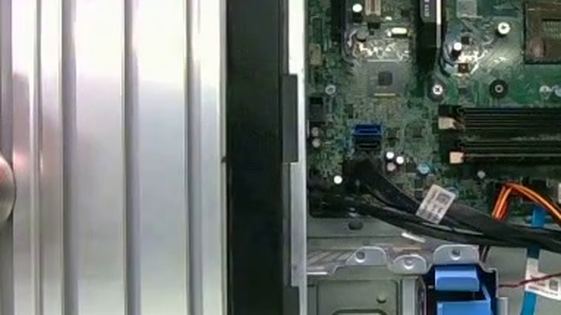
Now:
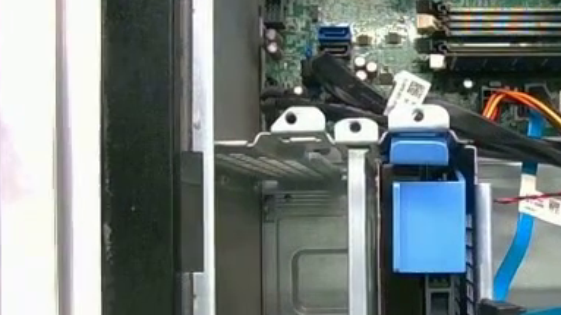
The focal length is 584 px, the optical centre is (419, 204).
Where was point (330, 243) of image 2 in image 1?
[361, 304]
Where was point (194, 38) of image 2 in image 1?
[291, 201]
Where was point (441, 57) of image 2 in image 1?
[460, 155]
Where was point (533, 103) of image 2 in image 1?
[537, 198]
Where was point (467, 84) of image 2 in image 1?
[481, 174]
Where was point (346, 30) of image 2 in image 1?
[378, 127]
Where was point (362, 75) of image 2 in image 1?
[392, 167]
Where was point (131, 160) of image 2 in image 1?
[249, 296]
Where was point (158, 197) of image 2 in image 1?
out of view
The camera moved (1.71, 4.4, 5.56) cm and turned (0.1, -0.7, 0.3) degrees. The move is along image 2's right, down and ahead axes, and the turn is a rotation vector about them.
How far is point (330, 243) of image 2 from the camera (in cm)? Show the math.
Same point in image 1: (361, 304)
Lens distortion: small
Without the rotation = (361, 304) rotated by (-0.1, 0.7, -0.3) degrees = (369, 305)
Disparity in y = 305 − 243 = 62 px
Pixels from centre = 305 − 204 = 101 px
Depth = (focal length × move down − pixels from centre × move ahead) ÷ disparity = (584 × 4.4 − 101 × 5.56) ÷ 62 = (2569.6 − 561.56) ÷ 62 = 2008.04 ÷ 62 = 32.4 cm
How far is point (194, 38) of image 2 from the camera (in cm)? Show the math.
Same point in image 1: (291, 201)
Lens distortion: small
Without the rotation = (291, 201) rotated by (-0.1, 0.7, -0.3) degrees = (298, 203)
Disparity in y = 203 − 38 = 165 px
Pixels from centre = 203 − 204 = -1 px
Depth = (focal length × move down − pixels from centre × move ahead) ÷ disparity = (584 × 4.4 − (-1) × 5.56) ÷ 165 = (2569.6 − (-5.56)) ÷ 165 = 2575.16 ÷ 165 = 15.6 cm
